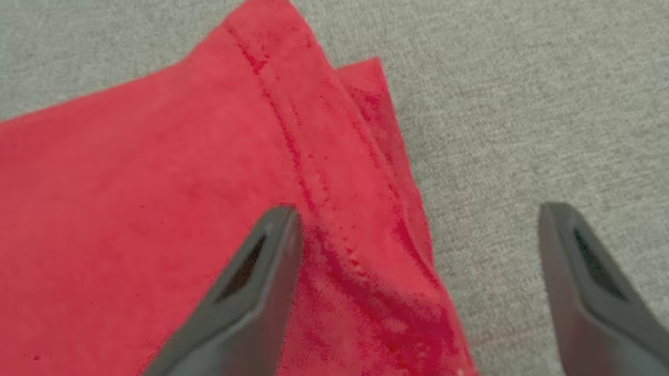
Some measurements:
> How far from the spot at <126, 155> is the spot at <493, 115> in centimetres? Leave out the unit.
9.4
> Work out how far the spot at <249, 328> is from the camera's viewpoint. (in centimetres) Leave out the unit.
8.5
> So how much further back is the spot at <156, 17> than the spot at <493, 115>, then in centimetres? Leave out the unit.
6.1
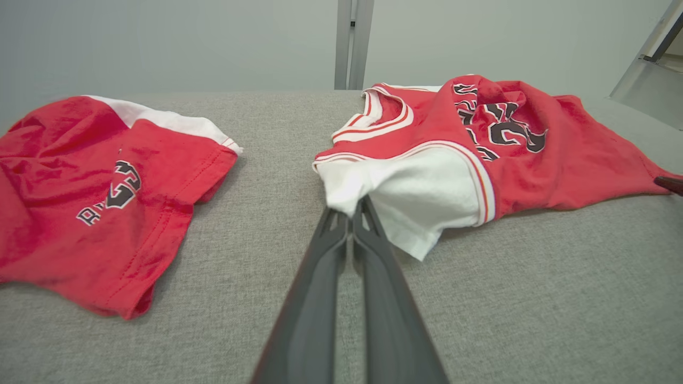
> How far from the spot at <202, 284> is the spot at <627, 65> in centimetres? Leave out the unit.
133.3
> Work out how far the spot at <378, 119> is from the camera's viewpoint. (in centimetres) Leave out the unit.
30.2
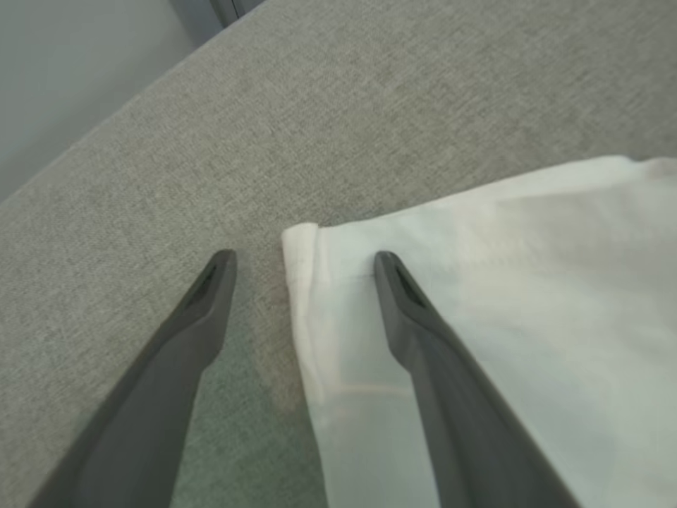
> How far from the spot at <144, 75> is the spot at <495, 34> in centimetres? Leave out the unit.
43.3
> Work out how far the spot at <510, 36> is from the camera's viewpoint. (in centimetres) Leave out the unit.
11.8
